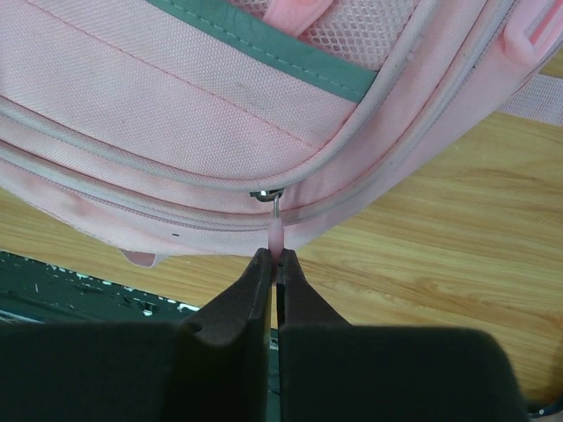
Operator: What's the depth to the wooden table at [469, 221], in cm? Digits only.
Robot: 25
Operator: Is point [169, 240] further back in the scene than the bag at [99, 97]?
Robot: Yes
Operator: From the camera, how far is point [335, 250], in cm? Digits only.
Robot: 27
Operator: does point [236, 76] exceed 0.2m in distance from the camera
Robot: No
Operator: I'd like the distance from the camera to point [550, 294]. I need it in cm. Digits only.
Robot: 26
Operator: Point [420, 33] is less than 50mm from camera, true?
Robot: No
